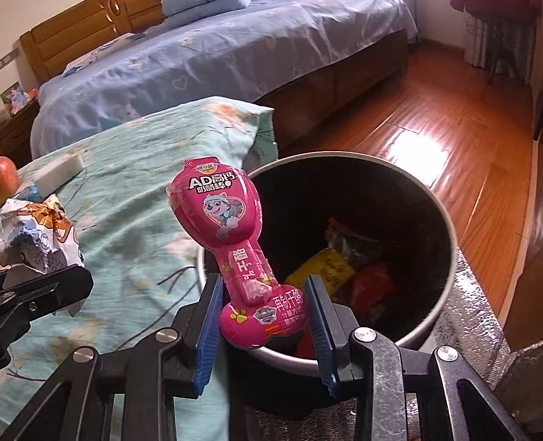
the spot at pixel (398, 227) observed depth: 0.261 metres.
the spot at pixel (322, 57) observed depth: 0.855 metres.
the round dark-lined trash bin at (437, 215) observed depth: 0.202 metres.
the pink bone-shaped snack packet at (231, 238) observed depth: 0.124 metres.
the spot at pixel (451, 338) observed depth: 0.334 metres.
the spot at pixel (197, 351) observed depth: 0.074 metres.
